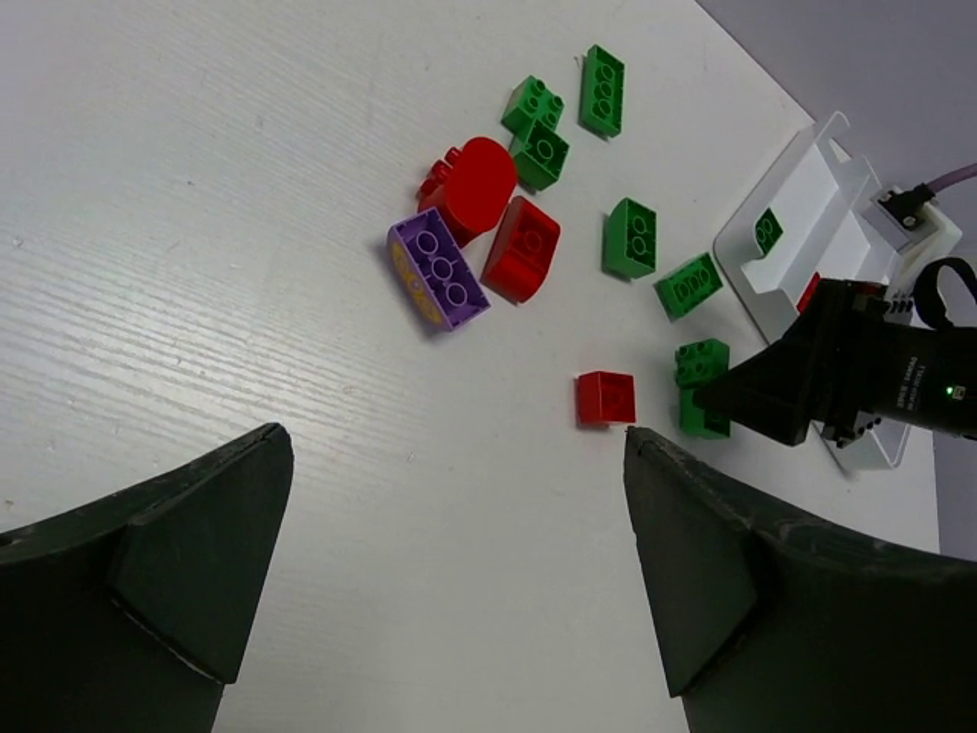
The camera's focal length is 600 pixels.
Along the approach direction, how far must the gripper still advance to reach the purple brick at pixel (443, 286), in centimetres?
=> Roughly 16.5 cm.
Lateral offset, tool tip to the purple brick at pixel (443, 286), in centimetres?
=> 1.4 cm left, approximately.
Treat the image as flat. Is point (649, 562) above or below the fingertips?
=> Point (649, 562) appears below the fingertips in the image.
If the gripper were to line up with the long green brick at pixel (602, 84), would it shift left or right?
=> Right, judging by the image.
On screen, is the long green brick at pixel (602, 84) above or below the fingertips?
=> In the 2D image, the long green brick at pixel (602, 84) is above the fingertips.
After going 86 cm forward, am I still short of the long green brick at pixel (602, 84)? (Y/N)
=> N
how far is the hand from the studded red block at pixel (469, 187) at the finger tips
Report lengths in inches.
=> Distance is 8.6 in.
